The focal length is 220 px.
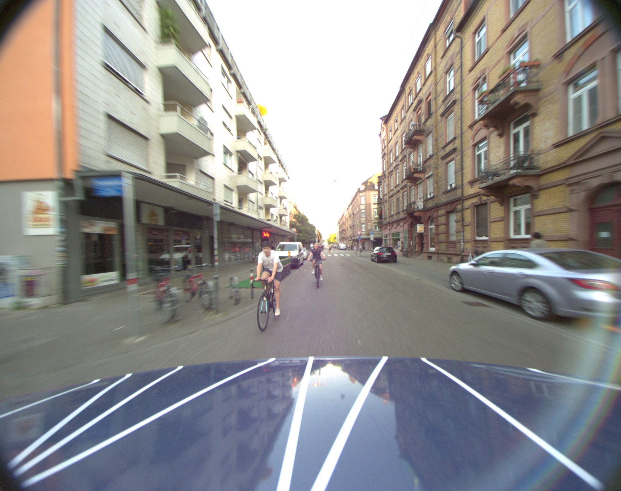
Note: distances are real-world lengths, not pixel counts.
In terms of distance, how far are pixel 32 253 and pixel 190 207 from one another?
4.86 meters

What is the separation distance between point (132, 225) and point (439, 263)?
1931cm

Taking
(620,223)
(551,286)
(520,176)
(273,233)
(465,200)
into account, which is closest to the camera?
(551,286)

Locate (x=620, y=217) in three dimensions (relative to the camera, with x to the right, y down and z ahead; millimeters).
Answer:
(9805, -966, 6922)

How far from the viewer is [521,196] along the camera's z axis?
10.1 metres

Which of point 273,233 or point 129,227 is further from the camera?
point 273,233

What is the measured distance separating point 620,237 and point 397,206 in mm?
21327

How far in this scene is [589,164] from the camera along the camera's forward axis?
7.41 meters

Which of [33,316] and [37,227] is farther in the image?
[37,227]

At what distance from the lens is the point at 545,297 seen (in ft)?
13.9

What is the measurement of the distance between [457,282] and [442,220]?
459 inches

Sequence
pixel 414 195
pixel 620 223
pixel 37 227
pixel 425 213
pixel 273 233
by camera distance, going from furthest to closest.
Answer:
1. pixel 273 233
2. pixel 414 195
3. pixel 425 213
4. pixel 620 223
5. pixel 37 227

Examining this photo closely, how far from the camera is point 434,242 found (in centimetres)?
1939

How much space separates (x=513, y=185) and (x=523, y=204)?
236 centimetres

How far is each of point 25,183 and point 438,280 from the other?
1480 cm

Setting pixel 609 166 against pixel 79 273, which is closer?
pixel 79 273

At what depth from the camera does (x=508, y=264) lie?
211 inches

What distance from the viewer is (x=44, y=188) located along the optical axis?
601 centimetres

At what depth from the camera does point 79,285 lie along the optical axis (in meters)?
6.43

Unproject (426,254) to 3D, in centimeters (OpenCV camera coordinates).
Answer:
(1015, 59, 1931)

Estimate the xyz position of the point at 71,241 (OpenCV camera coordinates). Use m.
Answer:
(-6.90, -0.19, 6.26)

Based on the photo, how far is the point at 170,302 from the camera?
4.50m

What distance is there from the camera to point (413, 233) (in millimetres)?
23125
